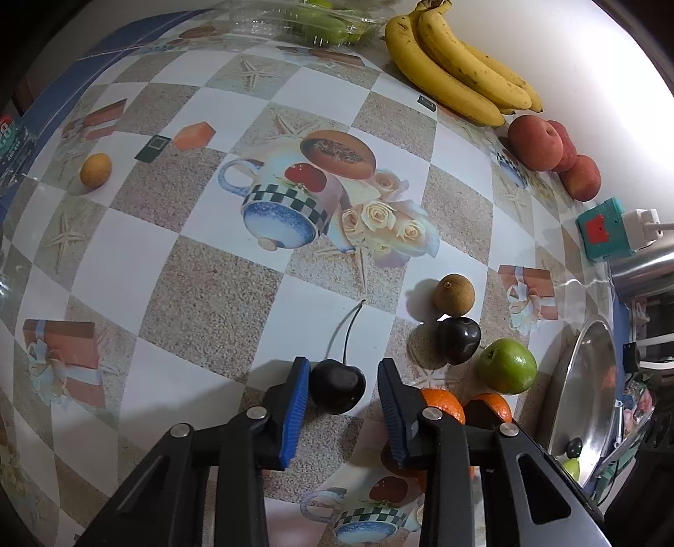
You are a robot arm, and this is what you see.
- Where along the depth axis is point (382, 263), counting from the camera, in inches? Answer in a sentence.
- In this image, the depth of point (382, 263) is roughly 6.0 inches.
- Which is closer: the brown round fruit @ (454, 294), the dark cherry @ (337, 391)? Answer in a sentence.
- Of the brown round fruit @ (454, 294) and the dark cherry @ (337, 391), nearest the camera position is the dark cherry.
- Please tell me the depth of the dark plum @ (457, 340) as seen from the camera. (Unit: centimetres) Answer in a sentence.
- The dark plum @ (457, 340) appears at a camera distance of 13.4 centimetres.
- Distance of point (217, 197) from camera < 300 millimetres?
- yep
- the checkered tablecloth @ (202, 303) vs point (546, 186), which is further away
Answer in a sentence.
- Depth comparison of the checkered tablecloth @ (202, 303) and point (546, 186): the farther is point (546, 186).
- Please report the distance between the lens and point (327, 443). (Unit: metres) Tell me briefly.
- The camera sees point (327, 443) at a depth of 0.125 metres.
